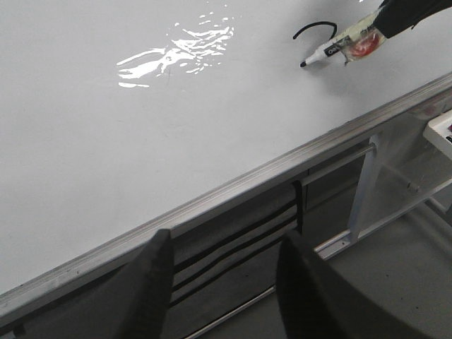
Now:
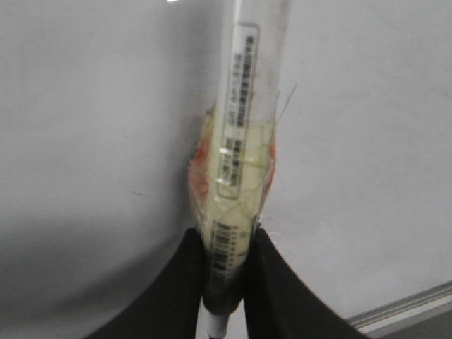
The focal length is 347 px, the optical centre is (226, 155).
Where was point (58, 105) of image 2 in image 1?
[82, 95]
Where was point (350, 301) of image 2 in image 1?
[228, 169]
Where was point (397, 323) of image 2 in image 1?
[260, 179]
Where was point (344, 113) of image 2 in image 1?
[186, 81]
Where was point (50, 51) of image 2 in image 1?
[77, 79]
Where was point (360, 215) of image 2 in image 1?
[213, 123]
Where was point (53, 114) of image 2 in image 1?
[81, 99]
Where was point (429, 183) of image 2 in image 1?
[240, 105]
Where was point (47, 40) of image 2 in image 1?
[76, 76]
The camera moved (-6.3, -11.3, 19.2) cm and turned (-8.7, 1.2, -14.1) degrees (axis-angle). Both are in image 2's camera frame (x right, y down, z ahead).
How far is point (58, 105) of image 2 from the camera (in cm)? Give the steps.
In image 1: (82, 95)
Lens distortion: small
Without the rotation = (82, 95) rotated by (8.7, -1.2, 14.1) degrees = (93, 2)
Disparity in y = 2 - 105 = -103 px
Pixels from centre = 2 - 155 = -153 px
Depth = (focal length * move down - pixels from centre * move ahead) / disparity = (347 * (-11.3) - (-153) * 19.2) / (-103) = (-3921.1 - (-2937.6)) / (-103) = -983.5 / (-103) = 9.5 cm
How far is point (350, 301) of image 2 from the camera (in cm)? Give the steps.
In image 1: (228, 169)
Lens distortion: small
Without the rotation = (228, 169) rotated by (8.7, -1.2, 14.1) degrees = (224, 116)
Disparity in y = 116 - 301 = -185 px
Pixels from centre = 116 - 155 = -39 px
Depth = (focal length * move down - pixels from centre * move ahead) / disparity = (347 * (-11.3) - (-39) * 19.2) / (-185) = (-3921.1 - (-748.8)) / (-185) = -3172.3 / (-185) = 17.1 cm
